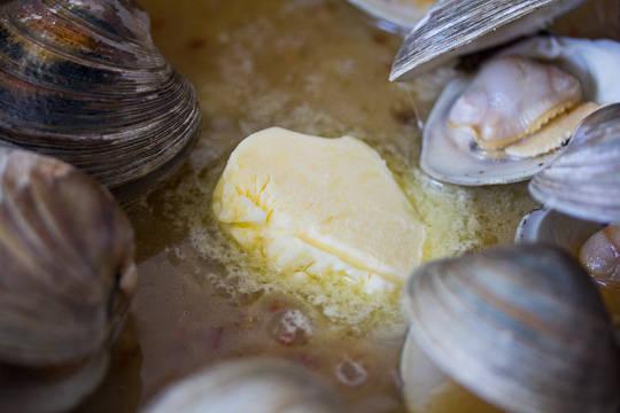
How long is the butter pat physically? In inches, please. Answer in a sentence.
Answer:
The longest side of the butter pat is approximately 2.1 inches.
